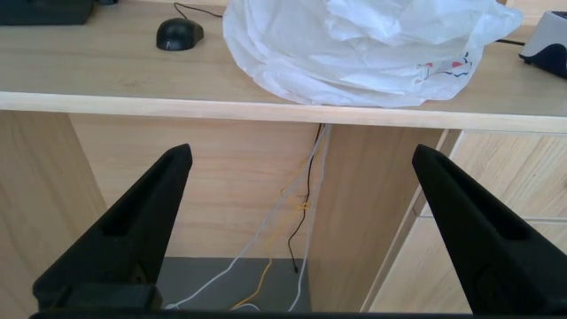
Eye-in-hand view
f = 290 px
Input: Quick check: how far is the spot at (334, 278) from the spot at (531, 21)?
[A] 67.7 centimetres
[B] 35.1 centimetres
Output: [A] 67.7 centimetres
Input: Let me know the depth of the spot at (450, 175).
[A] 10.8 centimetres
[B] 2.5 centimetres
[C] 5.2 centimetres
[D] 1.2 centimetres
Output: [A] 10.8 centimetres
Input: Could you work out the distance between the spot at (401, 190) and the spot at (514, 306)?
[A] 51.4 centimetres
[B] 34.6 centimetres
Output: [B] 34.6 centimetres
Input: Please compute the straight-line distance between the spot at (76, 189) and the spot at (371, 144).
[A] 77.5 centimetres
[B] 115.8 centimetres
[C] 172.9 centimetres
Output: [A] 77.5 centimetres
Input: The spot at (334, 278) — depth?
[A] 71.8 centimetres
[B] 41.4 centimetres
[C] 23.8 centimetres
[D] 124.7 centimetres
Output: [A] 71.8 centimetres
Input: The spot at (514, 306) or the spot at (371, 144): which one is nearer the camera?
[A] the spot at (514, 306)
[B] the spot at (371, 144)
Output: [A] the spot at (514, 306)
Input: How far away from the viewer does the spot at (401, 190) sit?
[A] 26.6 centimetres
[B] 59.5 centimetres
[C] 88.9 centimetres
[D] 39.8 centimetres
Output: [D] 39.8 centimetres
